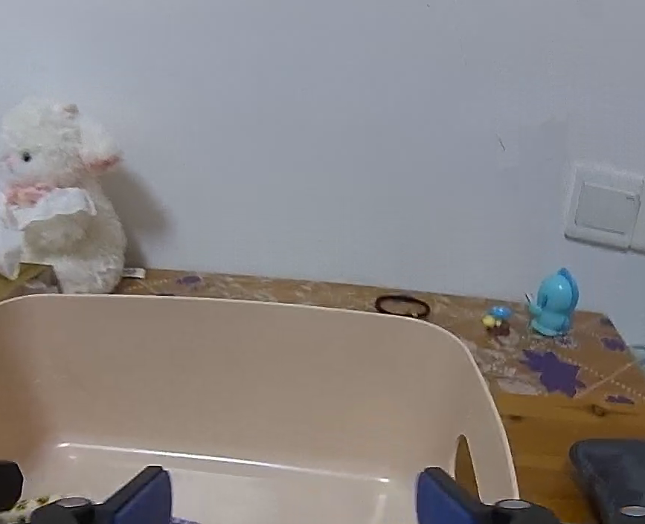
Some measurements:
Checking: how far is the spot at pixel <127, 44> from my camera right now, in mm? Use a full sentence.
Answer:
Relative to the camera, the spot at pixel <127, 44> sits at a depth of 578 mm.
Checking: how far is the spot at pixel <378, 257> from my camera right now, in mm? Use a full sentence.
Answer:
Relative to the camera, the spot at pixel <378, 257> sits at a depth of 644 mm.
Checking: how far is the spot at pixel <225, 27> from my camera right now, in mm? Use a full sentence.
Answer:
Relative to the camera, the spot at pixel <225, 27> sits at a depth of 564 mm.
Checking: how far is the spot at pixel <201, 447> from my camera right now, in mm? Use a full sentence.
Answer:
Relative to the camera, the spot at pixel <201, 447> sits at a depth of 355 mm.
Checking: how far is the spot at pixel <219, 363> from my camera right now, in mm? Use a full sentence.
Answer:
Relative to the camera, the spot at pixel <219, 363> sits at a depth of 336 mm.
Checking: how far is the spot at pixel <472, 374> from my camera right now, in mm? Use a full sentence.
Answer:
Relative to the camera, the spot at pixel <472, 374> sits at a depth of 272 mm.
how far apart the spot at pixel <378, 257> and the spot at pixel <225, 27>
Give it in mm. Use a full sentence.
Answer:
A straight line from the spot at pixel <378, 257> to the spot at pixel <225, 27> would be 313 mm long.
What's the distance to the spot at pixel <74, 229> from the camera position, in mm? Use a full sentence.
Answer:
Seen from the camera, the spot at pixel <74, 229> lies at a depth of 535 mm.
